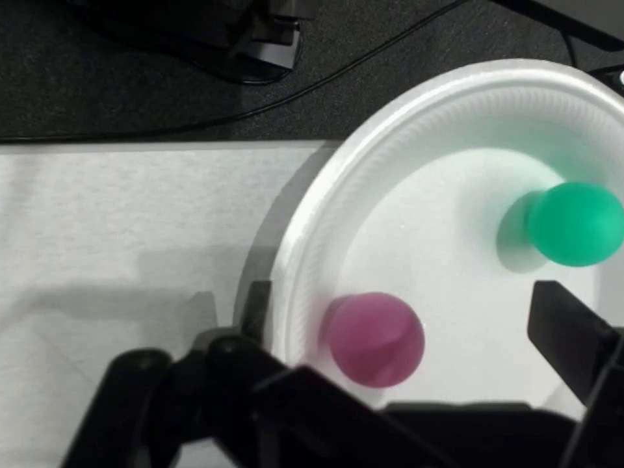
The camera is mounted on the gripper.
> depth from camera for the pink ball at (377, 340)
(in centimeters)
about 18.9 centimetres
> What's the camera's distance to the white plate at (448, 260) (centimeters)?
about 23.0 centimetres
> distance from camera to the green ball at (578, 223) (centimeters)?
about 20.7 centimetres
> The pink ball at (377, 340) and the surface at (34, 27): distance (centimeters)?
about 91.5 centimetres
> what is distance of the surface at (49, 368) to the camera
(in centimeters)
about 18.5 centimetres
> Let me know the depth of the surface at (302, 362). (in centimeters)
about 20.4 centimetres
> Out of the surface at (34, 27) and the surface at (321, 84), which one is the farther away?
the surface at (321, 84)
